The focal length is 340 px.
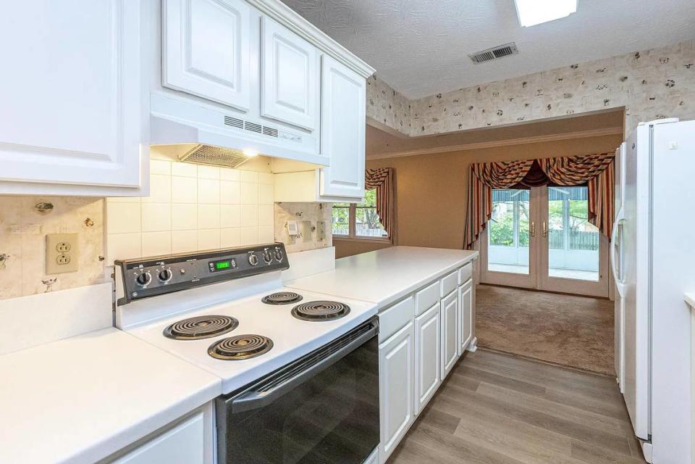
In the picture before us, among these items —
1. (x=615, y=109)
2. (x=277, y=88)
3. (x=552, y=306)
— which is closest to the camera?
(x=277, y=88)

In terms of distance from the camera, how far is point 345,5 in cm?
196

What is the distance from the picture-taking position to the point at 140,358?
94cm

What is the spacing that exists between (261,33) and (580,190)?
5126mm

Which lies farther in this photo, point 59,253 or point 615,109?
point 615,109

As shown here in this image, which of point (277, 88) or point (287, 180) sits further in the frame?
point (287, 180)

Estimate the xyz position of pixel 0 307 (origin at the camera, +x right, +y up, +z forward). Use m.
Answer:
(-0.98, -0.21, 0.96)

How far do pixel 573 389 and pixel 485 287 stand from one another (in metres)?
3.18

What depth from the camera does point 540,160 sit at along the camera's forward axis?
199 inches

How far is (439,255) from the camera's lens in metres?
2.96

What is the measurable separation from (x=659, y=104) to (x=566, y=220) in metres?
2.79

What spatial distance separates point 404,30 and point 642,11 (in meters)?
1.43

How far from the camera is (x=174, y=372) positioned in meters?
0.86

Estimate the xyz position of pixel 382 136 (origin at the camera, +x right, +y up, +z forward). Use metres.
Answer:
(0.48, 1.31, 4.66)

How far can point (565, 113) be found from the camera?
9.40ft

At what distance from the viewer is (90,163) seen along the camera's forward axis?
2.89 feet

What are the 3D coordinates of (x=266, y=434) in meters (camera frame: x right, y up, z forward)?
(-0.22, -0.54, 0.90)

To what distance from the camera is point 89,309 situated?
1.12 meters

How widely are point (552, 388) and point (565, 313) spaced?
215cm

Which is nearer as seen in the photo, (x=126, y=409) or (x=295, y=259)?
(x=126, y=409)

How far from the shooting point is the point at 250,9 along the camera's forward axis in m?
1.33

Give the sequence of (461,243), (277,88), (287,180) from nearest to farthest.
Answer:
(277,88) < (287,180) < (461,243)

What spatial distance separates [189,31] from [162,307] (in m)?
0.97
